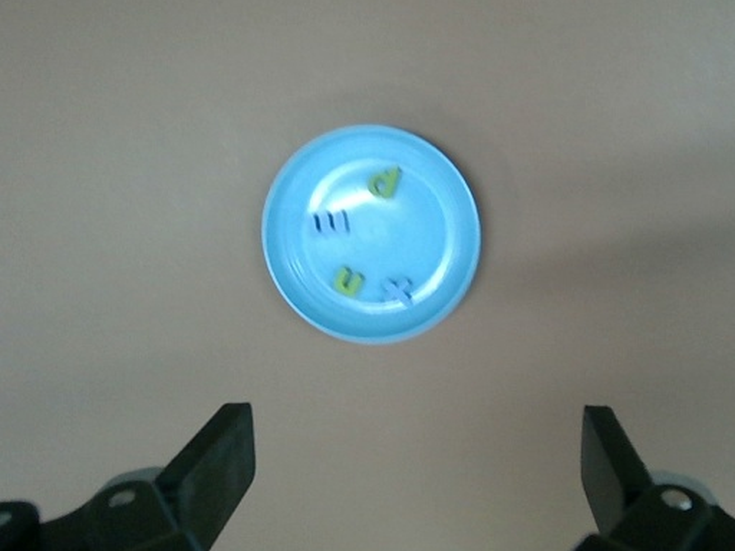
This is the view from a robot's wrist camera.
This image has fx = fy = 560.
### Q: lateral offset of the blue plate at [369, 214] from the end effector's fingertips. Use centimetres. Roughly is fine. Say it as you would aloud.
seven centimetres to the left

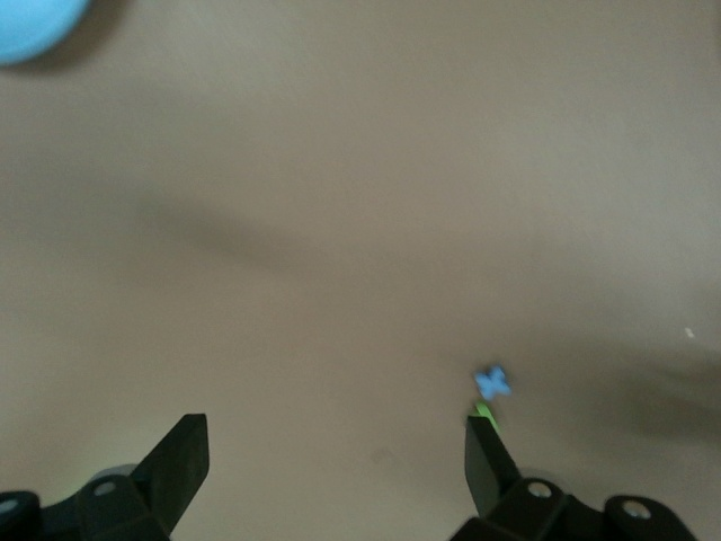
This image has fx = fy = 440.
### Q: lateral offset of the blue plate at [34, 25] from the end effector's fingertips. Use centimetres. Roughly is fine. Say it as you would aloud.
twenty-three centimetres to the left

